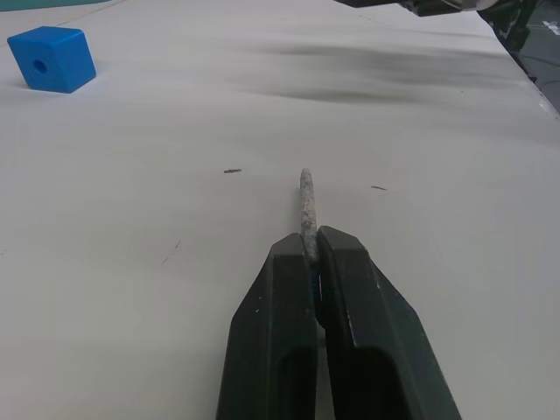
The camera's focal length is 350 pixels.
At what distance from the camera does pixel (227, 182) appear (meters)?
Somewhere near 0.142 meters.
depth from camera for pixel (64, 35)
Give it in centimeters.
Looks like 19.5 centimeters.
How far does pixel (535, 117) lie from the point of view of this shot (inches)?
Estimated at 7.8 inches.
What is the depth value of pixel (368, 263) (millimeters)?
I'd say 75 millimeters.
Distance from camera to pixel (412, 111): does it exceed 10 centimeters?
yes
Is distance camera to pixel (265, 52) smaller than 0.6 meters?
yes
